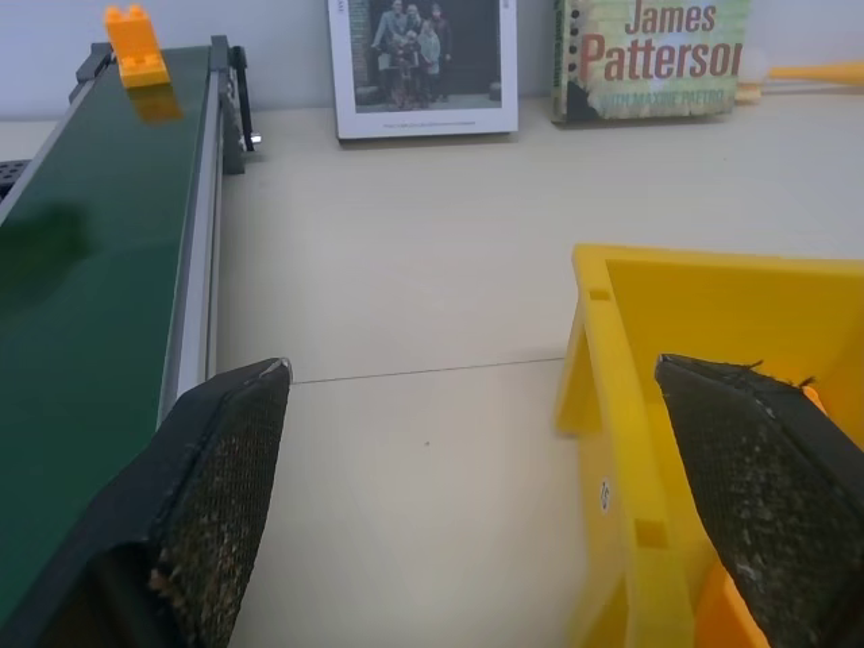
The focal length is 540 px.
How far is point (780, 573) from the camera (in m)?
0.068
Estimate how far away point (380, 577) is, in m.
0.192
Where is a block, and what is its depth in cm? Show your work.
Pixel: (130, 30)
Edge pixels: (116, 52), (156, 40)
Apparent span = sqrt((156 - 116)^2 + (52 - 40)^2) = 42 px
True span: about 3.2 cm
Depth = focal length * true span / apparent span = 540 * 3.2 / 42 = 41.1 cm
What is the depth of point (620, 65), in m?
0.492
